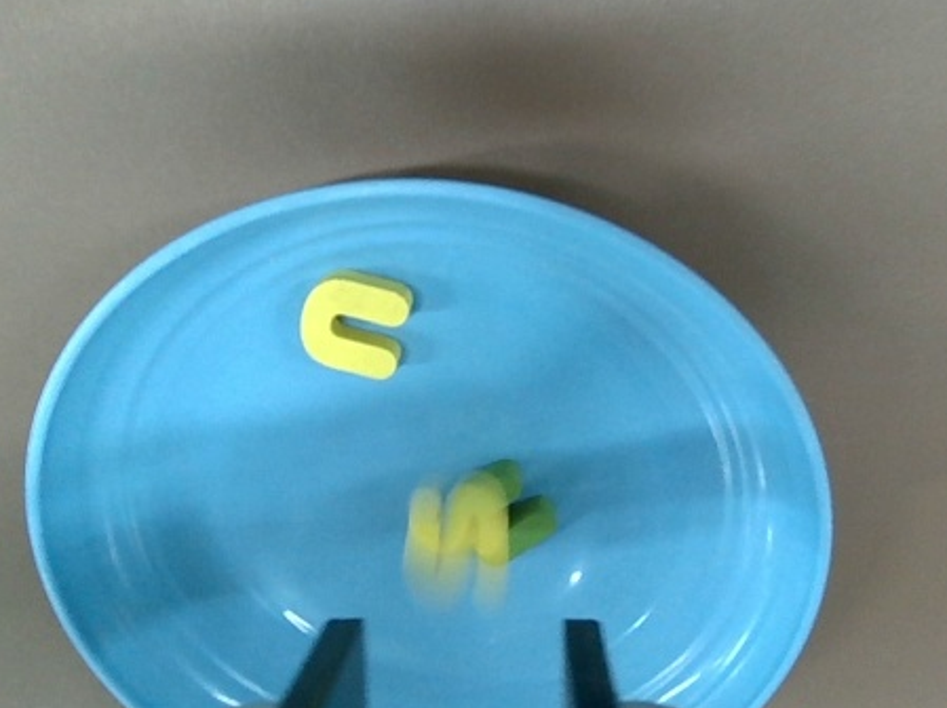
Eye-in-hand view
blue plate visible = yes
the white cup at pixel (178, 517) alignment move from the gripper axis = no white cup in view
